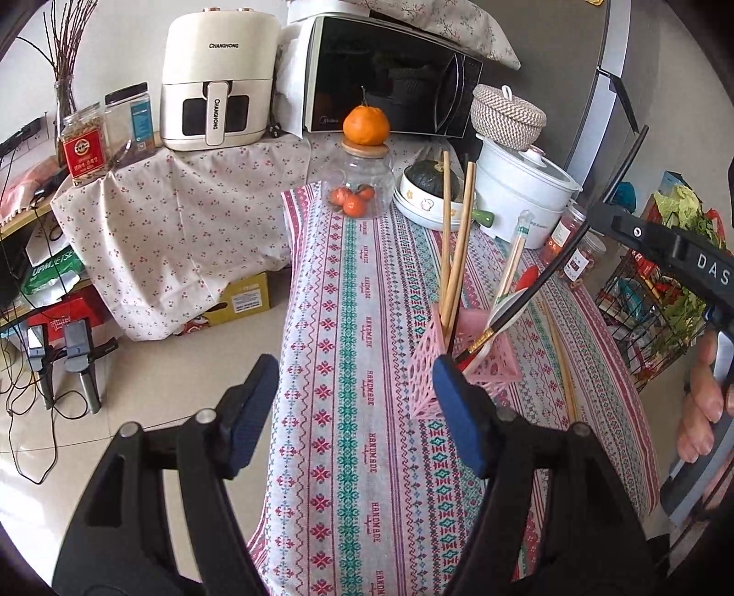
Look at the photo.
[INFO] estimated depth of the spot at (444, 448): 239 mm.
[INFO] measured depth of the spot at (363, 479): 210 mm.
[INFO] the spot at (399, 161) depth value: 663 mm.
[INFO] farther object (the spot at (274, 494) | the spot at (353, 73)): The spot at (353, 73).
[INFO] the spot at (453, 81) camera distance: 508 mm.
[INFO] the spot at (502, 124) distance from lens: 428 mm.
